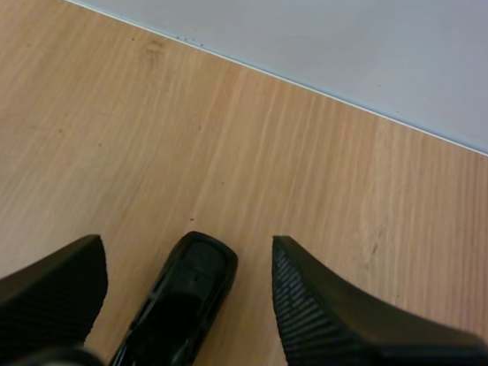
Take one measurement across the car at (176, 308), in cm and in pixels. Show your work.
True size ≈ 2.6 cm
Edge pixels: (149, 294), (209, 327)
Size in the image = √((209 − 149)² + (327 − 294)²) = 68 px
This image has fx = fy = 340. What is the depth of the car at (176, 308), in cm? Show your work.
Distance = focal length × true size / size in the image = 340 × 2.6 / 68 = 13.0 cm
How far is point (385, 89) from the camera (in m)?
0.183
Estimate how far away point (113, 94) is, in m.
0.175
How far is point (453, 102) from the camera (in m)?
0.179
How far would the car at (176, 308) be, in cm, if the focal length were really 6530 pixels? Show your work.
Distance = focal length × true size / size in the image = 6530 × 2.6 / 68 = 249.7 cm
